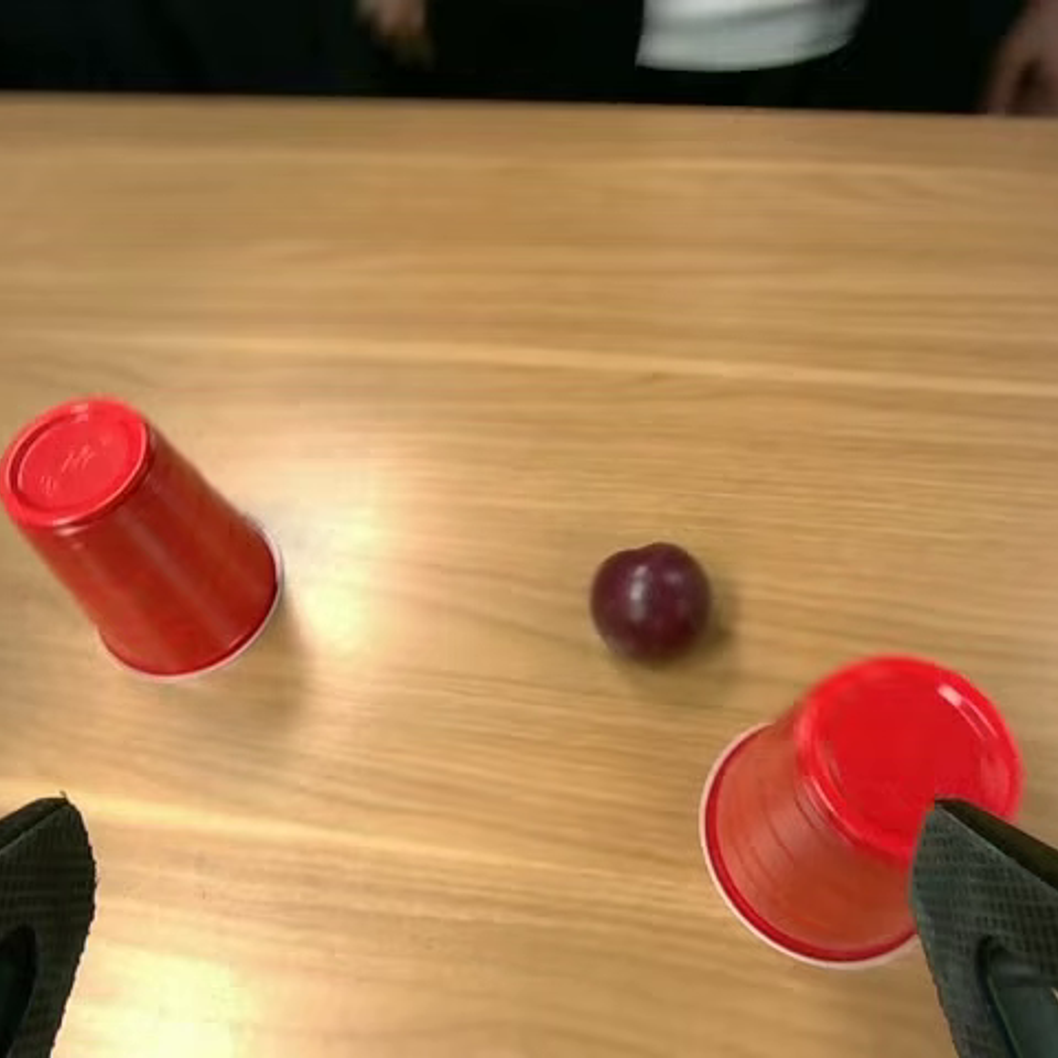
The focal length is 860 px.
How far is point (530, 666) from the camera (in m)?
0.393
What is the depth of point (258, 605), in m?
0.412
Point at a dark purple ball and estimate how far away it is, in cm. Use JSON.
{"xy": [651, 594], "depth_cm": 35.7}
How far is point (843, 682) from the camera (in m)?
0.256
